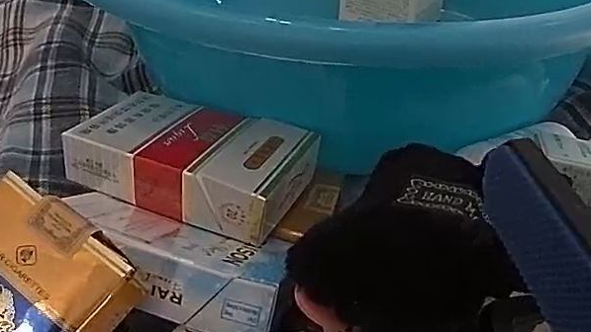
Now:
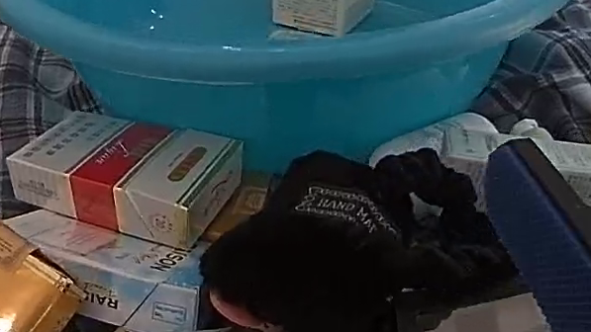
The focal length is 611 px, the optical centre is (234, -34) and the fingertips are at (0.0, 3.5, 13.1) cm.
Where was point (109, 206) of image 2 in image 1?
[174, 191]
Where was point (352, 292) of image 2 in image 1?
[442, 297]
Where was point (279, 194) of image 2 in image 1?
[372, 188]
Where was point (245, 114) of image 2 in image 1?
[323, 105]
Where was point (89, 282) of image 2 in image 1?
[151, 272]
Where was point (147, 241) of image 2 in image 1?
[214, 234]
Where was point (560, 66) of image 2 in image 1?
out of view
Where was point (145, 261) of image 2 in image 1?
[215, 253]
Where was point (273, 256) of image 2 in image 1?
[372, 251]
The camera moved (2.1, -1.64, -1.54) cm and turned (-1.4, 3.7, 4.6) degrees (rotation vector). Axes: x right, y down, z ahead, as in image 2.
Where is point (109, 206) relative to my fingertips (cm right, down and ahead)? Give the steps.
Same point in image 1: (174, 191)
Lens distortion: too large to triangulate
Estimated depth ≈ 22.3 cm
Right of the camera ≈ -4.9 cm
Down from the camera ≈ 9.4 cm
From the fingertips = (right, down, depth) - fingertips = (-4.9, 9.4, 22.3) - (0.0, 3.5, 13.1) = (-4.9, 5.9, 9.2) cm
Between the fingers? no
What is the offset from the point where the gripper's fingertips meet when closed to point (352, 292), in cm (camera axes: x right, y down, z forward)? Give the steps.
Same point in image 1: (442, 297)
Lens distortion: too large to triangulate
Estimated depth ≈ 14.8 cm
Right of the camera ≈ 3.2 cm
Down from the camera ≈ 9.0 cm
From the fingertips = (right, down, depth) - fingertips = (3.2, 9.0, 14.8) - (0.0, 3.5, 13.1) = (3.2, 5.5, 1.7) cm
Between the fingers? no
